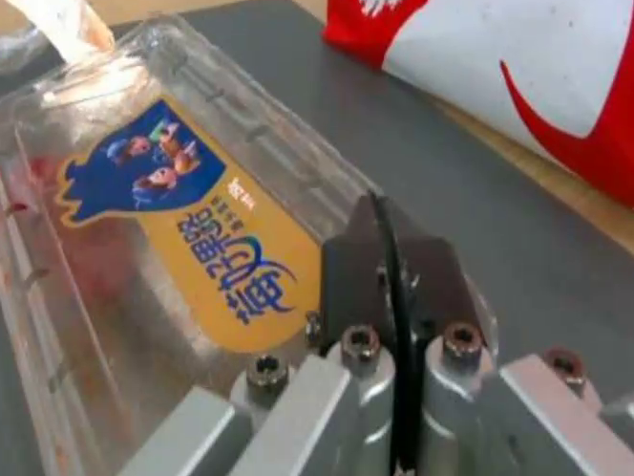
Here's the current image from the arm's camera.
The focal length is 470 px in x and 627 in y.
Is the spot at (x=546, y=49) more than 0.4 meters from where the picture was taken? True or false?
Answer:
false
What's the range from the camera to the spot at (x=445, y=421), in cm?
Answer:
9.0
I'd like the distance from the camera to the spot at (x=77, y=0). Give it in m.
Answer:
0.279
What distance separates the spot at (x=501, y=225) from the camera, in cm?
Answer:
23.4
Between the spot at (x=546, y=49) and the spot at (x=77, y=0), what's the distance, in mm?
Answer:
264
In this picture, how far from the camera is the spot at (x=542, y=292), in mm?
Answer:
205
